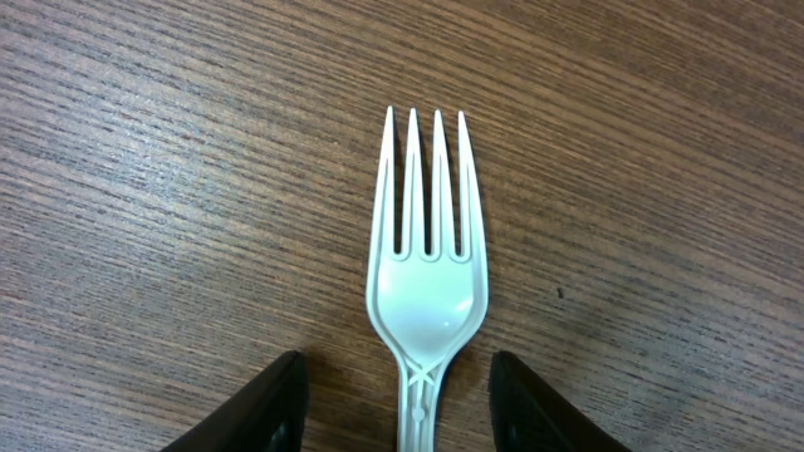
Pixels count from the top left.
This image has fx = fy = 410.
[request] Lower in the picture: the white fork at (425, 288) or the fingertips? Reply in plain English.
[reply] In the picture, the fingertips appear lower than the white fork at (425, 288).
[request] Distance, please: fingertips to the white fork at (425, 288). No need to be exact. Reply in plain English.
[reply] It's 2 centimeters.
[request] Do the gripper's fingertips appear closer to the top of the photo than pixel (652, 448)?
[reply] Yes.
